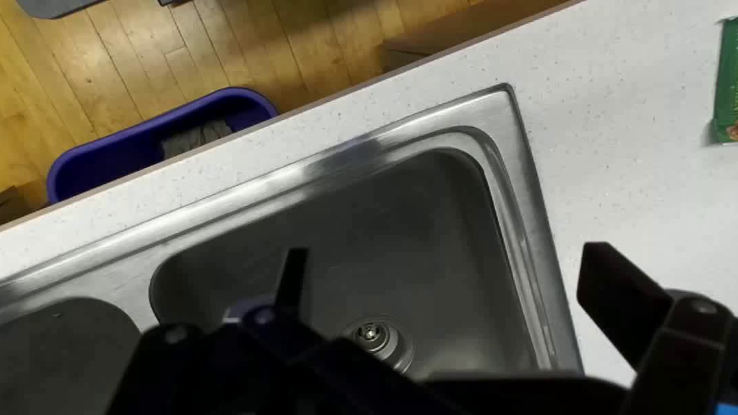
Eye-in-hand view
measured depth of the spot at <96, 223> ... 44.6 cm
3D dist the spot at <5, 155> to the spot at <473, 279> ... 118.2 cm
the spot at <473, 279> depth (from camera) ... 67.5 cm
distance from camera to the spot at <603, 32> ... 47.8 cm
